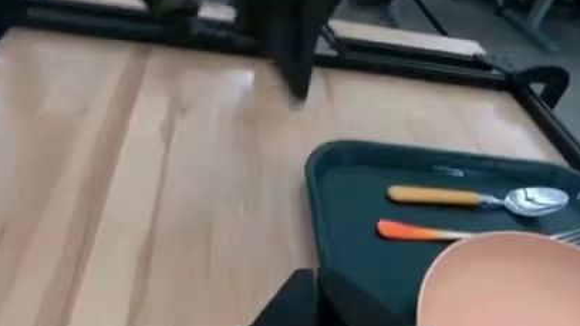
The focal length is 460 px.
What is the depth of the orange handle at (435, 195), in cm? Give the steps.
Real span ≈ 9.8 cm
Edges: (387, 193), (481, 197)
Span in the image = √((481 - 387)² + (197 - 193)²) = 94 px
Distance from the camera = focal length × real span / span in the image = 460 × 9.8 / 94 = 48.0 cm
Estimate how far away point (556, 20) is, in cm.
365.5
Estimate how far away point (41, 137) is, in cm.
43.6
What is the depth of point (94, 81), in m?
0.520
